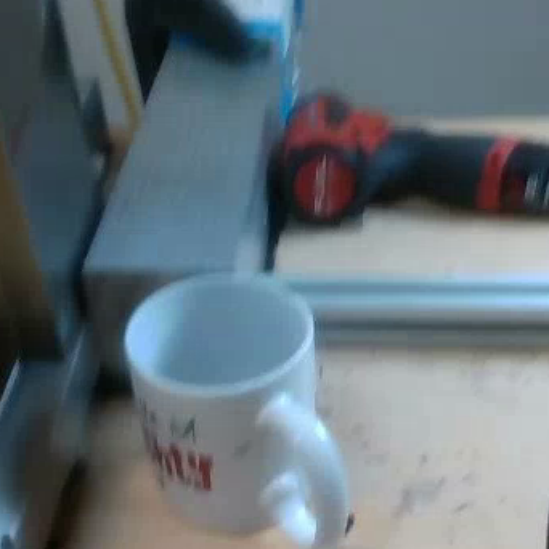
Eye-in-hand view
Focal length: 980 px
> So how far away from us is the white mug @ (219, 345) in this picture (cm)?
It's 46.0 cm away.
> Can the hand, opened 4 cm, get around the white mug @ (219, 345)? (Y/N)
N
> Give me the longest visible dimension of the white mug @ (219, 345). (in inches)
4.6 in, roughly.
